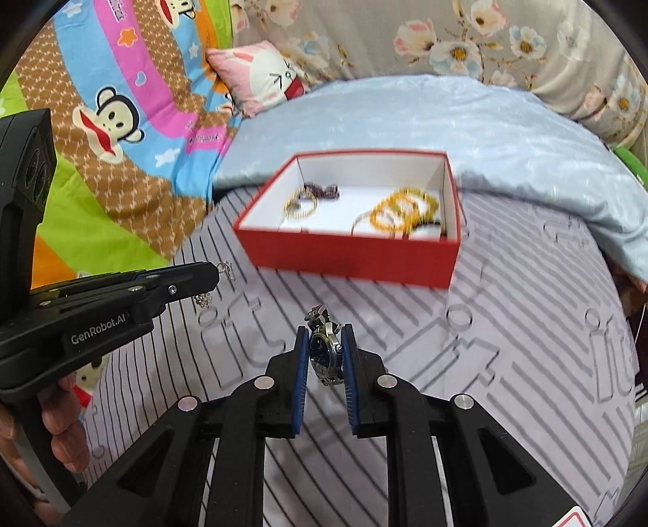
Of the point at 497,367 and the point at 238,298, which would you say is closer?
the point at 497,367

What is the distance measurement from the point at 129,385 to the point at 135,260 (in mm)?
225

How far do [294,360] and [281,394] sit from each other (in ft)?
0.06

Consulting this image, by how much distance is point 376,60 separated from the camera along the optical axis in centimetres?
74.9

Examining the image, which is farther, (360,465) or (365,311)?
(365,311)

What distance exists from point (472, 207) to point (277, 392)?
33.7 cm

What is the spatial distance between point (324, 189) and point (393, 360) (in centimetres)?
27.1

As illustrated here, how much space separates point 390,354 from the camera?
7.94 inches

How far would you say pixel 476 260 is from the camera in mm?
240

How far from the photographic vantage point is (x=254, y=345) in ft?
0.77

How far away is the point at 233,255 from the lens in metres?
0.33

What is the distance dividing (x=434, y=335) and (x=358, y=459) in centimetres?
12.3

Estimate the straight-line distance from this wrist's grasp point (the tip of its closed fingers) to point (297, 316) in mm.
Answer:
121

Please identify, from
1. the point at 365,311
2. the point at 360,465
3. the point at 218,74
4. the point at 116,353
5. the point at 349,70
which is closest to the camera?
the point at 360,465

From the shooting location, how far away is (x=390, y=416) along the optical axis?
0.06 metres

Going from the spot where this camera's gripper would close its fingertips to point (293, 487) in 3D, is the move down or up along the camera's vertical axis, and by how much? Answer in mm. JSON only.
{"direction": "down", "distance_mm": 132}

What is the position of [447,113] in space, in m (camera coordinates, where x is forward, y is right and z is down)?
(0.486, 0.308, -0.403)

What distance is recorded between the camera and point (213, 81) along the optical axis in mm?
642

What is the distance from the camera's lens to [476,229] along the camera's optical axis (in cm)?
26.9

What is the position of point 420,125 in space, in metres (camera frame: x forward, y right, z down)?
(0.439, 0.201, -0.313)

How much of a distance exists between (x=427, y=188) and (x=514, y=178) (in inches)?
5.83

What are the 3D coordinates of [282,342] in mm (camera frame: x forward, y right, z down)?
(231, -40, 66)

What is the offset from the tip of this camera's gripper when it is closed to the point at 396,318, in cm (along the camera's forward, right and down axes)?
(9.3, 6.4, 0.6)

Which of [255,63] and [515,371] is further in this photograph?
[255,63]

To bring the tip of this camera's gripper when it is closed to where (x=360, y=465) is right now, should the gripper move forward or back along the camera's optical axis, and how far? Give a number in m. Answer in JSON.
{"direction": "forward", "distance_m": 0.019}

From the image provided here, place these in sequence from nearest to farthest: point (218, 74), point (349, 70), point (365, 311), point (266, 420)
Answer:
point (266, 420), point (365, 311), point (218, 74), point (349, 70)

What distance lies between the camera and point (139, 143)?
1.312 feet
